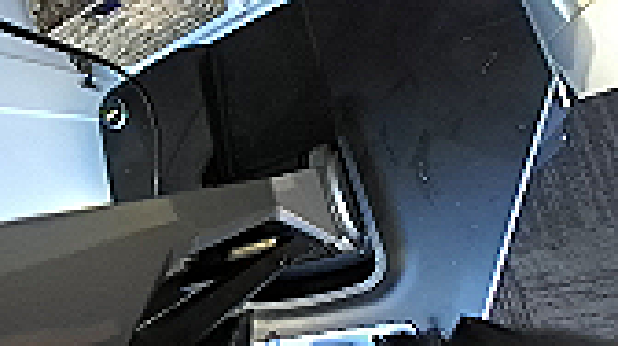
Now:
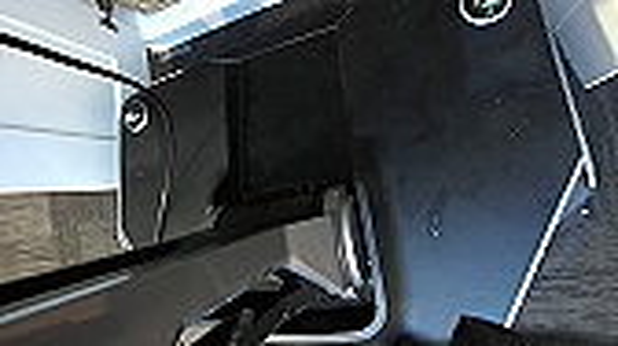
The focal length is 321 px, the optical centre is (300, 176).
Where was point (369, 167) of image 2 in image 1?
[350, 124]
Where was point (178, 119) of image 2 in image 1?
[159, 109]
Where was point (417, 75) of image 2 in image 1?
[384, 26]
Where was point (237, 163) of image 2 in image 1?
[221, 144]
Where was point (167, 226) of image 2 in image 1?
hidden
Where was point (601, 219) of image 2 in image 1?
[586, 149]
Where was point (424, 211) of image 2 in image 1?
[410, 158]
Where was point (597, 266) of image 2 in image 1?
[588, 196]
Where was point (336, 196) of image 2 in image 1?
[321, 153]
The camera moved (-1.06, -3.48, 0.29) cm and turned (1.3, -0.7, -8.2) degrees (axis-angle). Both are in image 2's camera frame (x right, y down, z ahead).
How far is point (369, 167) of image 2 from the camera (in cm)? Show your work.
Match in image 1: (350, 124)
Lens distortion: small
Without the rotation = (350, 124) rotated by (-1.3, 0.7, 8.2) degrees = (360, 139)
Disparity in y = 139 − 167 = -28 px
Pixels from centre = 139 − 176 = -37 px
Depth = (focal length × move down − pixels from centre × move ahead) / disparity = (321 × (-3.48) − (-37) × 0.29) / (-28) = (-1117.08 − (-10.73)) / (-28) = -1106.35 / (-28) = 39.5 cm
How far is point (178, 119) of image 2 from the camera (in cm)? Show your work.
Match in image 1: (159, 109)
Lens distortion: small
Without the rotation = (159, 109) rotated by (-1.3, 0.7, 8.2) degrees = (175, 98)
Disparity in y = 98 − 119 = -21 px
Pixels from centre = 98 − 176 = -78 px
Depth = (focal length × move down − pixels from centre × move ahead) / disparity = (321 × (-3.48) − (-78) × 0.29) / (-21) = (-1117.08 − (-22.62)) / (-21) = -1094.46 / (-21) = 52.1 cm
